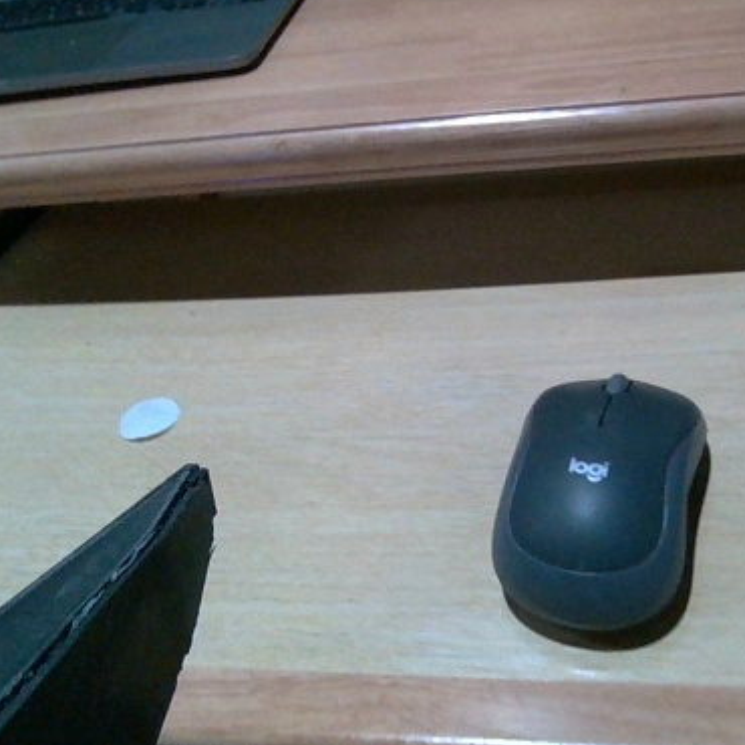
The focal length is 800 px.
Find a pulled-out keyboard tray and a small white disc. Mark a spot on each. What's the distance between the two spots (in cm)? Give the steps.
Pulled-out keyboard tray: at (327, 389), depth: about 32.8 cm
Small white disc: at (147, 417), depth: about 33.0 cm
Offset across the image: about 7.5 cm
Depth offset = 33.0 - 32.8 = 0.2 cm
Distance = sqrt(offset across the image^2 + depth offset^2) = sqrt(7.5^2 + 0.2^2) = 7.5 cm
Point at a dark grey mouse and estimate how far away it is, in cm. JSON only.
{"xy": [601, 496], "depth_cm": 22.3}
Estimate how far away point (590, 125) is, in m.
0.32
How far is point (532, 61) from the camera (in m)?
0.36
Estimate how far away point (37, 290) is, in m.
0.42
